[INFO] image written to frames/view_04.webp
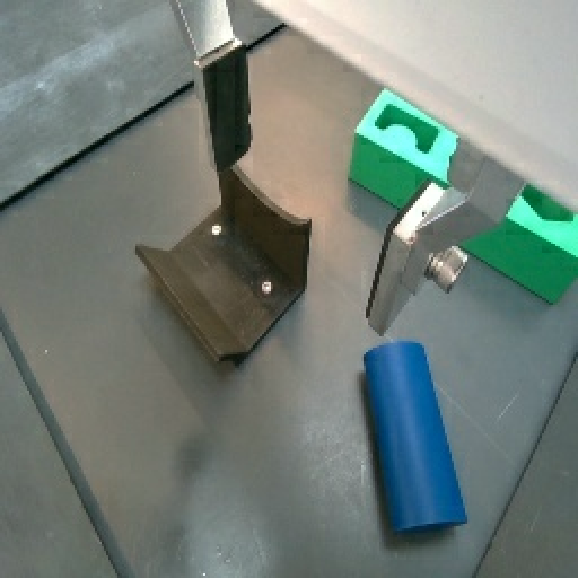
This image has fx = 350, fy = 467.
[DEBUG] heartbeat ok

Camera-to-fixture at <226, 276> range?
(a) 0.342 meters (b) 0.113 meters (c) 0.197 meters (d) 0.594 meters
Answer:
(a)
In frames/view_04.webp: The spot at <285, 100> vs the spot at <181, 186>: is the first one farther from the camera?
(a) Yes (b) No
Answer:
(a)
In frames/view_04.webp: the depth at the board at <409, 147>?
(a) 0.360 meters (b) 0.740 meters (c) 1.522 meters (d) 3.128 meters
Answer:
(a)
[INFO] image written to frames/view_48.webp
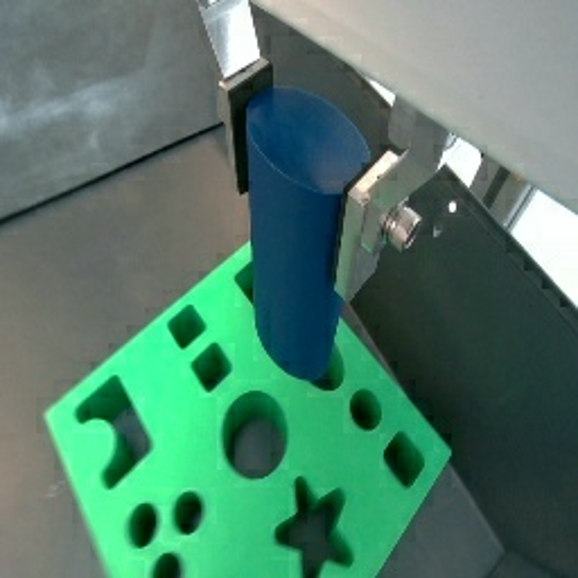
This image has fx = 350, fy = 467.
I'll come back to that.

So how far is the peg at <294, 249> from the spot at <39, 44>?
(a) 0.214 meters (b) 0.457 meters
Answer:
(b)
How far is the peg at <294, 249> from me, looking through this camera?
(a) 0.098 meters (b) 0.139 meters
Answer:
(b)
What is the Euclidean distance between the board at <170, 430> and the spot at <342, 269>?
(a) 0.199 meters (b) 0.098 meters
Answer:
(a)
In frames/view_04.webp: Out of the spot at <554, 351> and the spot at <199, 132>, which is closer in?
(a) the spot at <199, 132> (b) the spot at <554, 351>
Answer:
(b)
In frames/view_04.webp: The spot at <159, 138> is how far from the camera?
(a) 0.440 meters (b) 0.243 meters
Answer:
(a)
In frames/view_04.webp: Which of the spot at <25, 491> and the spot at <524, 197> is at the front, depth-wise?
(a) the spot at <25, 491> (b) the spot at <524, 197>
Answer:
(a)
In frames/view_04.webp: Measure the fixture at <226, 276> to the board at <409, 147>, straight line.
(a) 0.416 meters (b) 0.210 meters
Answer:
(b)
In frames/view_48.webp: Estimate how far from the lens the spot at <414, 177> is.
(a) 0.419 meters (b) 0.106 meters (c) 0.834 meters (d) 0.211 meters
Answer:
(b)
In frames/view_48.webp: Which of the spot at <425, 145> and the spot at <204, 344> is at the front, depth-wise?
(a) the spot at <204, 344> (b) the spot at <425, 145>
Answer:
(b)
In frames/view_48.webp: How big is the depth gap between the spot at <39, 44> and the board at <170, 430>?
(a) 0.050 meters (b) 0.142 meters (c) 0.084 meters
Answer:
(b)
